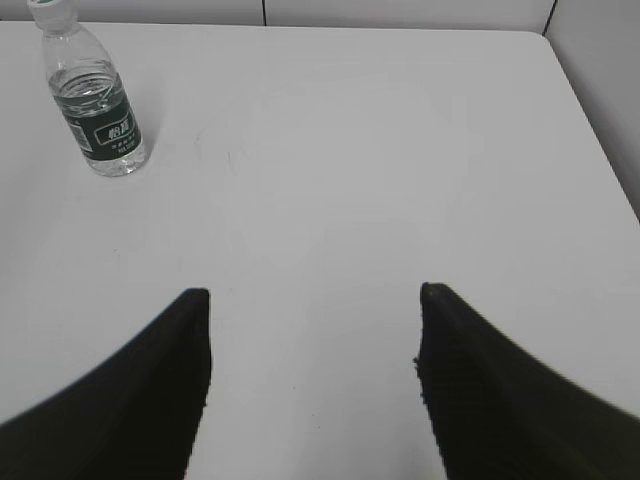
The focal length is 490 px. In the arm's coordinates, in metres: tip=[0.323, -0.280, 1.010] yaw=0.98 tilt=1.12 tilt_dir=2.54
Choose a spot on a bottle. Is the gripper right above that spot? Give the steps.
Bottle: pixel (85, 84)
Where the gripper would land: below the image
Offset right in the image ≈ -0.181 m
Offset up in the image ≈ 0.293 m
Image right, in the arm's axes = (cos(yaw), sin(yaw)) = (cos(0.98), sin(0.98)) = (0.557, 0.830)
Image up, in the arm's axes = (-sin(yaw), cos(yaw)) = (-0.830, 0.557)
Move = offset right * image right + offset up * image up = -0.181 * (0.557, 0.830) + 0.293 * (-0.830, 0.557) = (-0.344, 0.013) m
Goal = tip + move = (0.323, -0.280) + (-0.344, 0.013) = (-0.021, -0.267) m
Length of the move = sqrt((-0.344)^2 + 0.013^2) = 0.344 m
Lined up (within 0.02 m)? 0.344 >= 0.02, so no
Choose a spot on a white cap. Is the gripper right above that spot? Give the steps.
White cap: pixel (52, 14)
Where the gripper would land: below the image
Offset right in the image ≈ -0.193 m
Offset up in the image ≈ 0.307 m
Image right, in the arm's axes = (cos(yaw), sin(yaw)) = (cos(0.98), sin(0.98)) = (0.557, 0.830)
Image up, in the arm's axes = (-sin(yaw), cos(yaw)) = (-0.830, 0.557)
Move = offset right * image right + offset up * image up = -0.193 * (0.557, 0.830) + 0.307 * (-0.830, 0.557) = (-0.362, 0.011) m
Goal = tip + move = (0.323, -0.280) + (-0.362, 0.011) = (-0.039, -0.269) m
Length of the move = sqrt((-0.362)^2 + 0.011^2) = 0.362 m
Lined up (within 0.02 m)? 0.362 >= 0.02, so no
